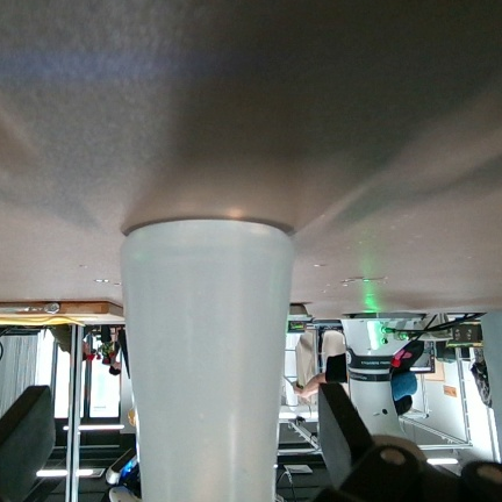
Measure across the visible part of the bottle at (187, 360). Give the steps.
Physical span ≈ 6.1 cm
Edges: (129, 360), (282, 360)
Span in the image = 282 - 129 = 153 px
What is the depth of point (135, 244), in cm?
17.5
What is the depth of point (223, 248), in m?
0.158
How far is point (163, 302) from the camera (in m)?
0.166
